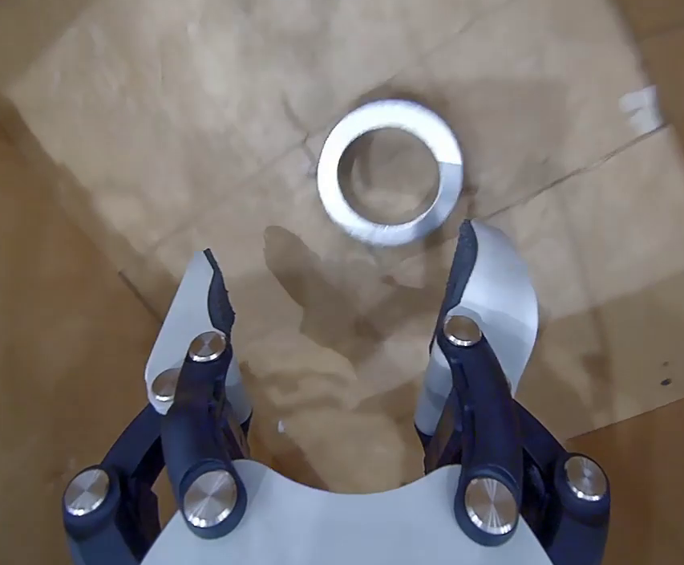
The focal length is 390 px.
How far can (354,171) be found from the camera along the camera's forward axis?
378 mm

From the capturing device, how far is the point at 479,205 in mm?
373

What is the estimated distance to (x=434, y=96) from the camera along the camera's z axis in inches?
13.35

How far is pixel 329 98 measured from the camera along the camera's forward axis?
0.359 m

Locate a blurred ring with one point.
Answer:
(448, 168)

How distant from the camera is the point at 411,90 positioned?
1.118 feet
